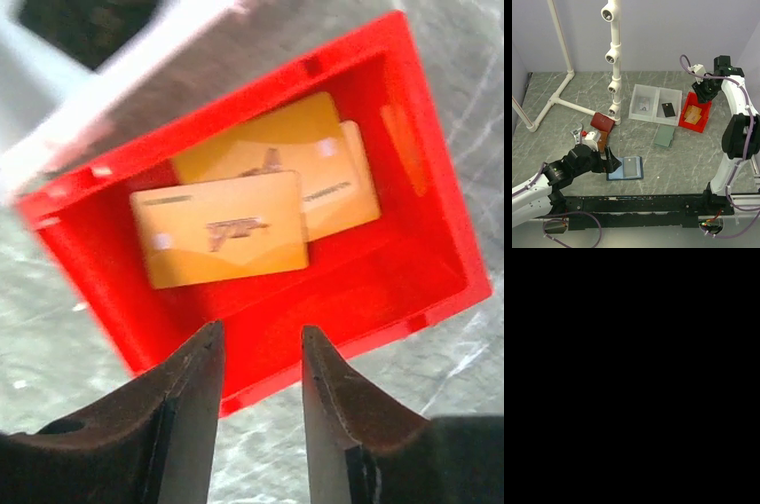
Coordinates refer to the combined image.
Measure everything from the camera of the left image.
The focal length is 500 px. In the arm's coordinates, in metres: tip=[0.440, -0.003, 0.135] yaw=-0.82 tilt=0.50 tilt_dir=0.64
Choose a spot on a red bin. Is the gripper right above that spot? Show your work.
Red bin: at (439, 229)
Spot straight below the gripper: (255, 223)
Error right in the image ≈ 0.079 m
Error up in the image ≈ 0.011 m
Image right, in the arm's axes = (cos(yaw), sin(yaw)) = (cos(-0.82), sin(-0.82)) = (0.682, -0.731)
Image up, in the arm's axes = (-sin(yaw), cos(yaw)) = (0.731, 0.682)
Move = error right · image right + error up · image up = 0.079 · (0.682, -0.731) + 0.011 · (0.731, 0.682) = (0.062, -0.050) m
Goal = tip + move = (0.440, -0.003) + (0.062, -0.050) = (0.502, -0.053) m
Distance to move = √(0.062² + (-0.050)²) = 0.080 m
Lined up (within 0.02 m)? 0.080 ≥ 0.02, so no
